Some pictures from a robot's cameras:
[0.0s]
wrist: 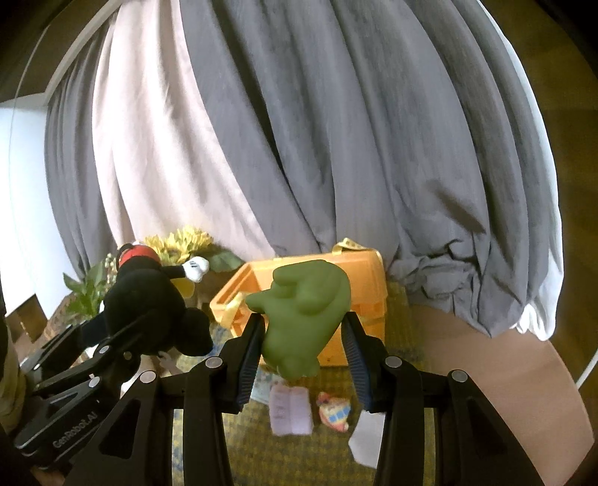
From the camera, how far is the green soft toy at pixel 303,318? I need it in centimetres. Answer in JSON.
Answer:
{"answer_cm": 9.5}
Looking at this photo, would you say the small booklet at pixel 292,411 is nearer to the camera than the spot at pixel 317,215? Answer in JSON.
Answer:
{"answer": true}
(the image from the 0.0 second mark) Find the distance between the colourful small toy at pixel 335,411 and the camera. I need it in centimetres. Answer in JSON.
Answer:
{"answer_cm": 25.0}
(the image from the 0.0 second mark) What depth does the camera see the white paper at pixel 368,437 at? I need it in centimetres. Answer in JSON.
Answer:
{"answer_cm": 22.0}
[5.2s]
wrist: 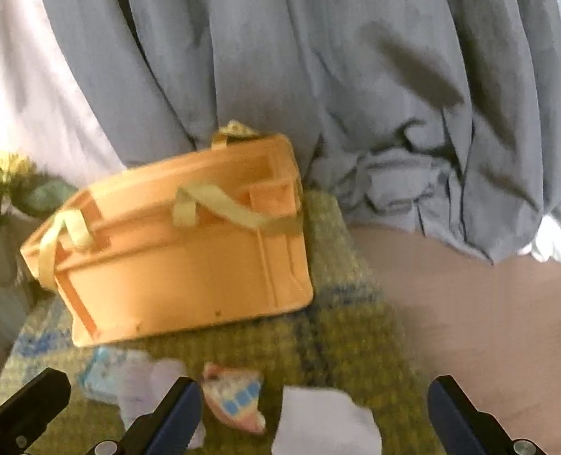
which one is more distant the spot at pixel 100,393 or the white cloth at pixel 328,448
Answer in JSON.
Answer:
{"answer": "spot at pixel 100,393"}
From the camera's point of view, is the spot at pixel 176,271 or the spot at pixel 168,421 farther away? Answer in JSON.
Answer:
{"answer": "spot at pixel 176,271"}
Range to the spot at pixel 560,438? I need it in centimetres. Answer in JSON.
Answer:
{"answer_cm": 14.7}
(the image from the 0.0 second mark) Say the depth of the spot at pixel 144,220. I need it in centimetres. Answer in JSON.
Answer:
{"answer_cm": 51.7}
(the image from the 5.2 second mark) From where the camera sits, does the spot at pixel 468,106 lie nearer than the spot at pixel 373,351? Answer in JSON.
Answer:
{"answer": false}
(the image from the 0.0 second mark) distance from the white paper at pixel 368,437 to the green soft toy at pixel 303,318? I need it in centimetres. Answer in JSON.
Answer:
{"answer_cm": 25.7}
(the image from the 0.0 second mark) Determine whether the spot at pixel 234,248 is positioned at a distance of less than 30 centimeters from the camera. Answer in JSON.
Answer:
{"answer": false}
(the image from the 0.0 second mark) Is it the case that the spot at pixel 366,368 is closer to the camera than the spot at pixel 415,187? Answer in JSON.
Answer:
{"answer": true}
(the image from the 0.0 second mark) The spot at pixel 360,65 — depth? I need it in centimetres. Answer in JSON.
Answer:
{"answer_cm": 32.8}
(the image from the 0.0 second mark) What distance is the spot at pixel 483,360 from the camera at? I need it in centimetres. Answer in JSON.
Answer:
{"answer_cm": 28.4}
